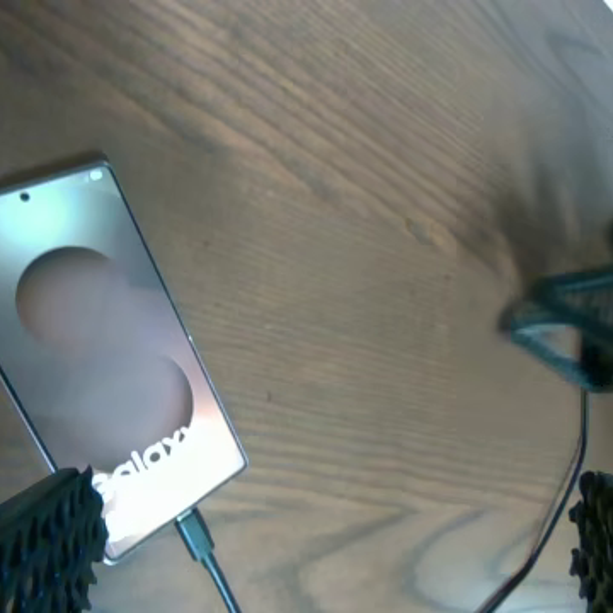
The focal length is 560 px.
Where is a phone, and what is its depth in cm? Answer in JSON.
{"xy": [34, 244], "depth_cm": 22.5}
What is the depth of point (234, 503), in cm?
28.5
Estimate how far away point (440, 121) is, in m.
0.409
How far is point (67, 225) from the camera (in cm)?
23.3
